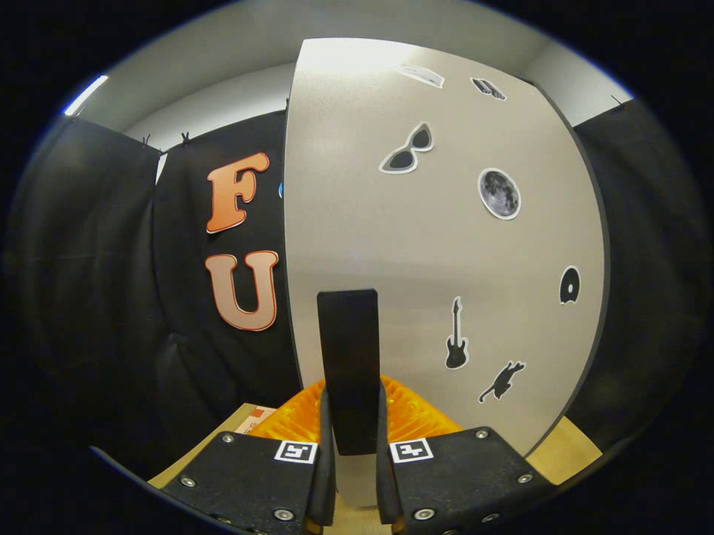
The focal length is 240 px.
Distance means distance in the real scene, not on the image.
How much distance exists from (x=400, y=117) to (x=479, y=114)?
86mm

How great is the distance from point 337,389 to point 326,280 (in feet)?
0.285

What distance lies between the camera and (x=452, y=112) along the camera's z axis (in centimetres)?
17.4

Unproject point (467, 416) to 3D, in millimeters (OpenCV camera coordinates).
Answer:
(105, 160, 171)

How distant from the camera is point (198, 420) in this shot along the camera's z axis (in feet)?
2.116

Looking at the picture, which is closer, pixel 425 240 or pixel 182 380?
pixel 425 240

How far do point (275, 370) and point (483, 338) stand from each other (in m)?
0.770

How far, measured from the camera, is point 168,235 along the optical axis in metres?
0.780

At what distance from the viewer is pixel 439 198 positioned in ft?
0.578

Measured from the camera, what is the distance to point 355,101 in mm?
176

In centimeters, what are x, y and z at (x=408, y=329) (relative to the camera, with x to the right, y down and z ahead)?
(3.9, 5.4, 17.6)

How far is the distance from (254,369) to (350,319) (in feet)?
2.725

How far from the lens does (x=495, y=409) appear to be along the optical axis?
0.568 feet

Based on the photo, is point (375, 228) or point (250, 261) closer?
point (375, 228)

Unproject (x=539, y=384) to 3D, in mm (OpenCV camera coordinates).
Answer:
(194, 139, 173)

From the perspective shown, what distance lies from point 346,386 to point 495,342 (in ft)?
0.451

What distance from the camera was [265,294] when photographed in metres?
0.729

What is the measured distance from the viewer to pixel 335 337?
0.122 meters

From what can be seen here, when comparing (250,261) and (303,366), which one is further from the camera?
(250,261)

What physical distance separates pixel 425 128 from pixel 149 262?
1078 mm

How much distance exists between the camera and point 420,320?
0.578 feet
